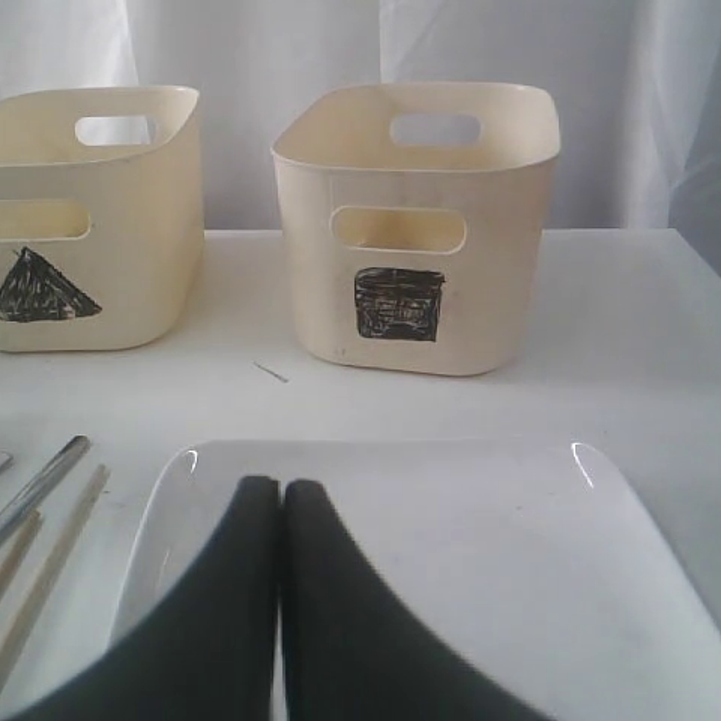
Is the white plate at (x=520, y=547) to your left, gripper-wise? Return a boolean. False
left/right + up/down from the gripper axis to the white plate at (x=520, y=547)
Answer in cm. right 12.3; down 16.1
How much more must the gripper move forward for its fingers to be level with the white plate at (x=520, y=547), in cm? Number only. 20.9
